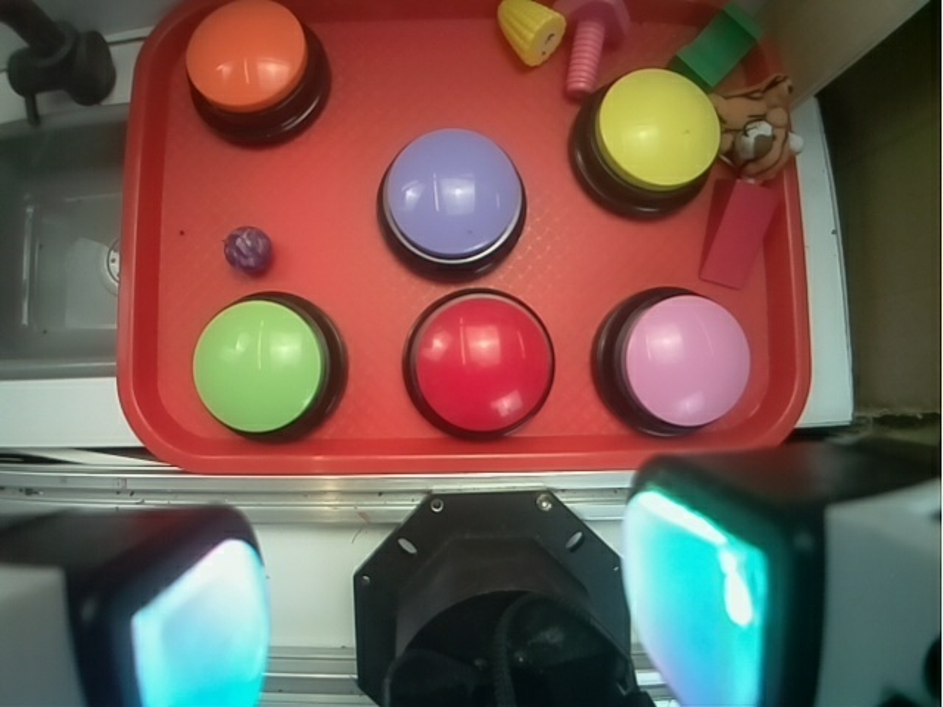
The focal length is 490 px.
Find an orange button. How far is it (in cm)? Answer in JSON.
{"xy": [246, 52], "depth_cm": 25.8}
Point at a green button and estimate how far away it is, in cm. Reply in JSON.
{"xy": [261, 367], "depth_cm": 25.1}
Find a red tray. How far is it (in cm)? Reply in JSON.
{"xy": [370, 89], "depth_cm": 29.5}
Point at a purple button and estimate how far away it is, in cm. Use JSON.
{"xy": [451, 198], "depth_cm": 25.7}
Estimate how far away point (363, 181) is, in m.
0.292
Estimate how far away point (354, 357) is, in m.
0.287
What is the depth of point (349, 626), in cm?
27.9
